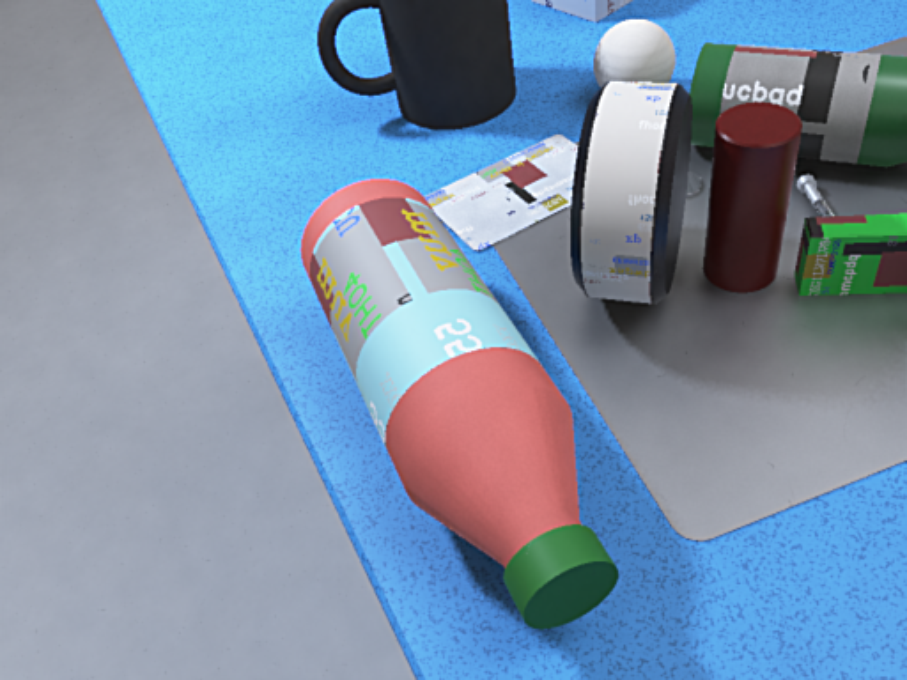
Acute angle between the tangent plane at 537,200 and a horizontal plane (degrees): 0
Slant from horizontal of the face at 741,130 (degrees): 0
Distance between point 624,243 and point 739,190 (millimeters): 51
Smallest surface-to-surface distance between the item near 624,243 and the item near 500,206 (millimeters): 29
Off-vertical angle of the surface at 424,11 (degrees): 0
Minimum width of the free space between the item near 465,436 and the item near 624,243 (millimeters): 33
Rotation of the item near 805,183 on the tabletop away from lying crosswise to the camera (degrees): 85
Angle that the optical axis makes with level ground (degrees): 45
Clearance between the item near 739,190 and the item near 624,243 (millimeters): 11
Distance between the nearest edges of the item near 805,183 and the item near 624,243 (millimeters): 59
